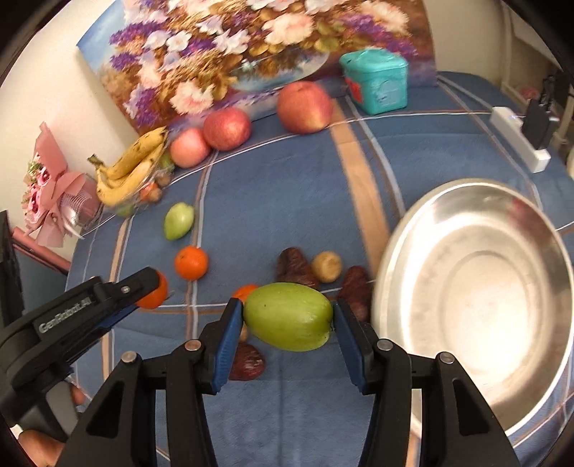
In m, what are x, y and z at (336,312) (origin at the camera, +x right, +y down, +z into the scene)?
(0.026, 0.034, 0.110)

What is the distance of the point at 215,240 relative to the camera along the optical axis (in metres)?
0.26

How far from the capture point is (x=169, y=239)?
0.893 feet

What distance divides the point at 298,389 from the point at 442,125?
35.9 centimetres

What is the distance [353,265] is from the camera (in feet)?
0.62

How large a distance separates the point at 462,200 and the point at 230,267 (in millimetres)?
249

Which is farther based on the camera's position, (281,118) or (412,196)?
(281,118)

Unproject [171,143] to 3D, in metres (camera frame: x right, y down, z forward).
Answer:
(-0.201, -0.180, 0.317)

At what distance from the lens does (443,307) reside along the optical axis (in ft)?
0.48

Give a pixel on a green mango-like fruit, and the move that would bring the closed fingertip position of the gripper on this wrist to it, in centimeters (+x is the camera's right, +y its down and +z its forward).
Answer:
[288, 316], offset (0.0, -0.1, -2.1)

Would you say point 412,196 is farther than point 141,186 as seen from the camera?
No

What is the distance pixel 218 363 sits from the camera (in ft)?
0.24

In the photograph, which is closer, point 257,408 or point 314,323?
point 314,323

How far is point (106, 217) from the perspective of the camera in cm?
44.4

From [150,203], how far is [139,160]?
86 mm

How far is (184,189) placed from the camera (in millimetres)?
327

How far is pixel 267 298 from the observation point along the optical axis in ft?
0.38

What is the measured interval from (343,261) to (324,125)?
7.56 inches
